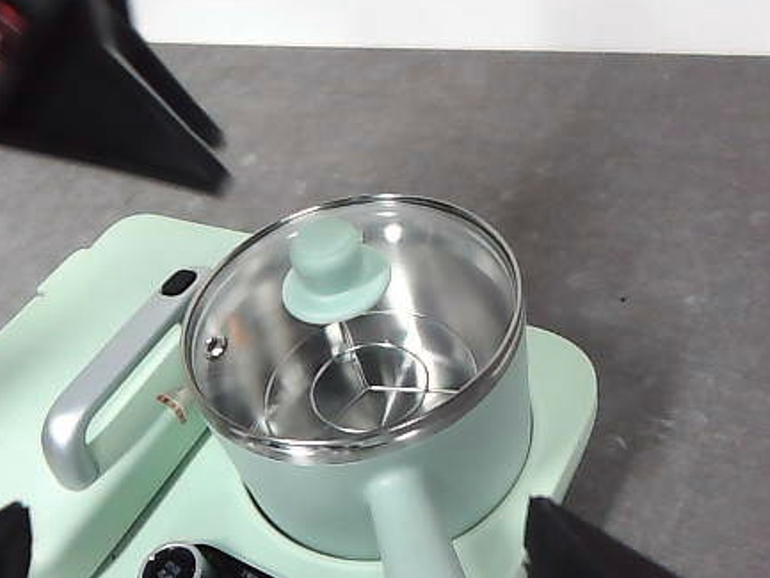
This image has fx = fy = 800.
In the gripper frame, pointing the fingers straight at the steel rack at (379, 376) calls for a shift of 0.048 meters to the right and 0.084 meters down.
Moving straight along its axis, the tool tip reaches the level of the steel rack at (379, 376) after 0.242 meters.
